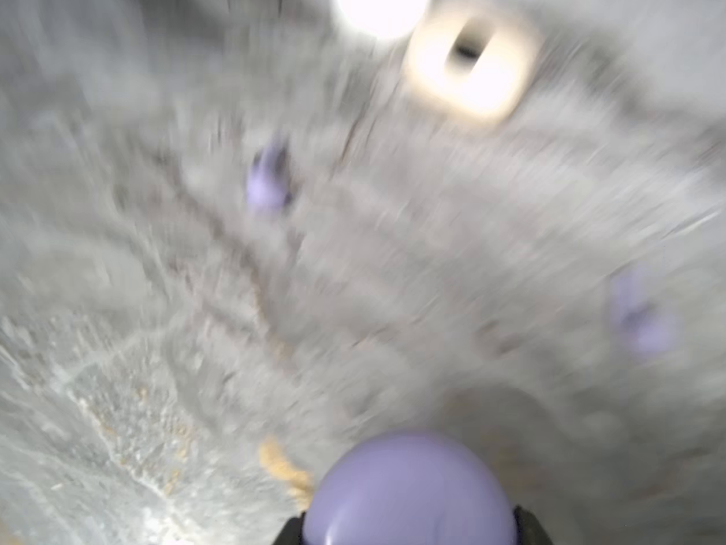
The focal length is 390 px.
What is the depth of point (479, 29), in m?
0.16
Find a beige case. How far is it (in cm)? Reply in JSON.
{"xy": [473, 49], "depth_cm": 15.7}
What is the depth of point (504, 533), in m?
0.08
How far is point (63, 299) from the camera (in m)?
0.15
